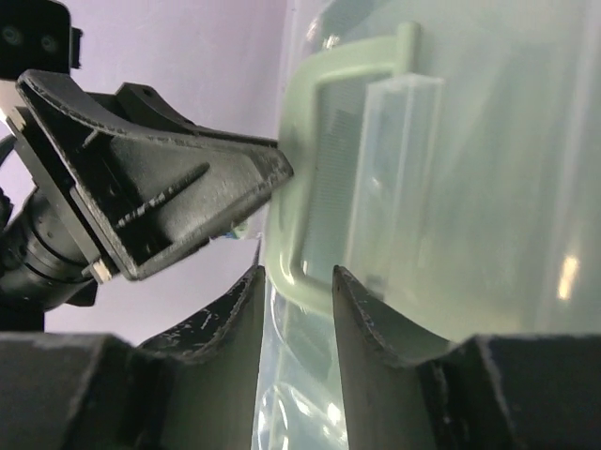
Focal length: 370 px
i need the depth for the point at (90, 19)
43.6 centimeters

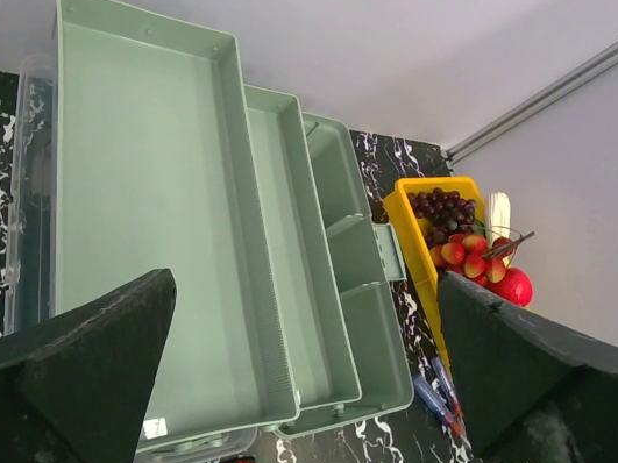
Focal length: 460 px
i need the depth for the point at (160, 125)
42.3 centimeters

